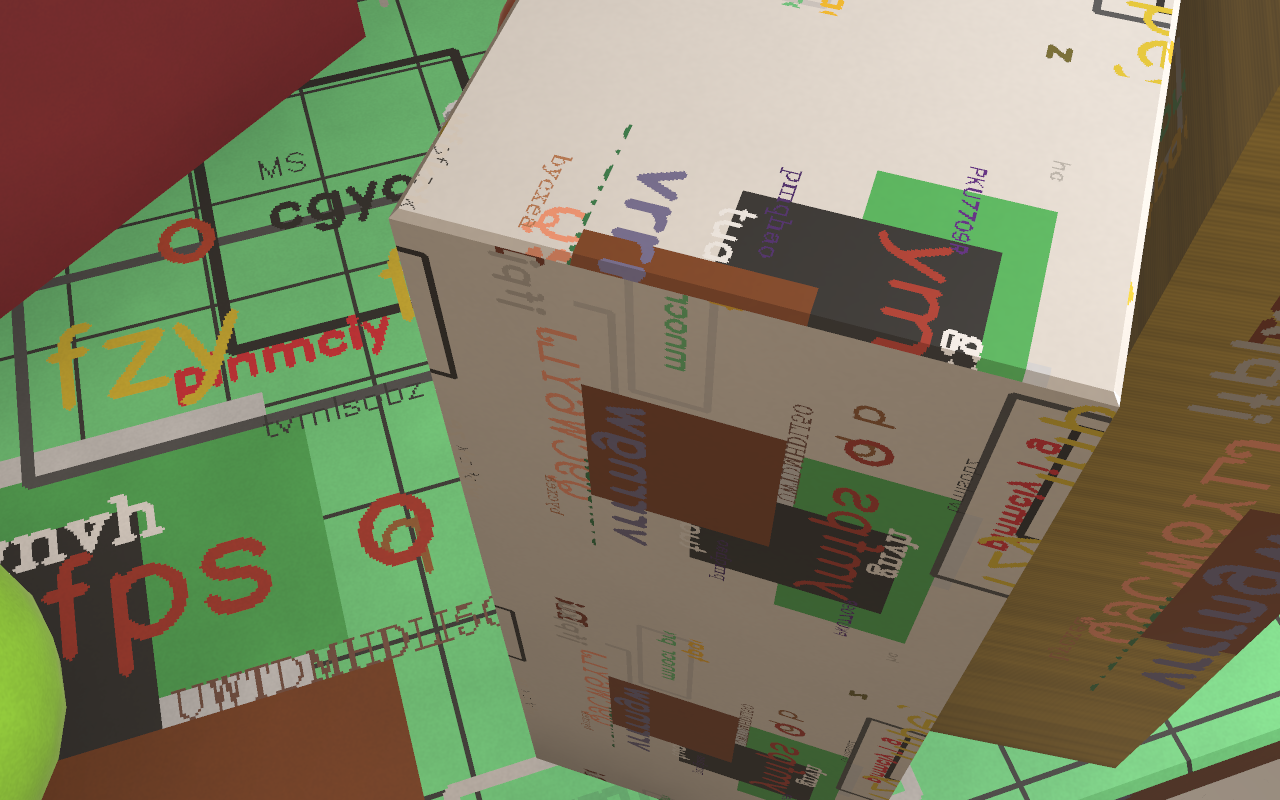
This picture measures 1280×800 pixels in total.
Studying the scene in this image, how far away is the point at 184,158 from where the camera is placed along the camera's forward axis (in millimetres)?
341

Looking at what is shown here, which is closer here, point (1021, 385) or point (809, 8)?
point (1021, 385)

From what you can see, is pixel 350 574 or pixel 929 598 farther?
pixel 350 574

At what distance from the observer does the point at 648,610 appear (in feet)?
0.560

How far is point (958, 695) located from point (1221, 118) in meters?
0.143

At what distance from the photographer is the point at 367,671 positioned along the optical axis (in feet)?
0.873

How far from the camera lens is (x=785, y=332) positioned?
10.9 cm

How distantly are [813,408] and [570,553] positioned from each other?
5.7cm

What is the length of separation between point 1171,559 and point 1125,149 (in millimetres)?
84

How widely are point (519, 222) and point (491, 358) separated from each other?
0.067 feet

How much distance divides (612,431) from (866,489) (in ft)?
0.091

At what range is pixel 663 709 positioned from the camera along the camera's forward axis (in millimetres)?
203

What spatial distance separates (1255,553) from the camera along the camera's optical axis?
6.80 inches

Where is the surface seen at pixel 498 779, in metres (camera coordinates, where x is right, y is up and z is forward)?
(-0.029, -0.078, 0.253)

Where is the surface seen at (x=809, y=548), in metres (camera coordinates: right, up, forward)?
(0.019, -0.017, 0.140)

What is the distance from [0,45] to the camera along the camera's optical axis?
27.8cm

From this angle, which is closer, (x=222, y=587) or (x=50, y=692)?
(x=50, y=692)

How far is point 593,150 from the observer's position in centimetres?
11.7

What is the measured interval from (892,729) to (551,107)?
0.105 metres

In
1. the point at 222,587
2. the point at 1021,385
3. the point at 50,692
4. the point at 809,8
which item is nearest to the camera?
the point at 1021,385

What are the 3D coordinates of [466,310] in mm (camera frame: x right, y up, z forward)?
(-17, 9, 123)

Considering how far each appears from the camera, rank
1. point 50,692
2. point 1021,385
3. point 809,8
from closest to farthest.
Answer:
1. point 1021,385
2. point 809,8
3. point 50,692

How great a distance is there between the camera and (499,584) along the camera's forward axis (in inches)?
7.13
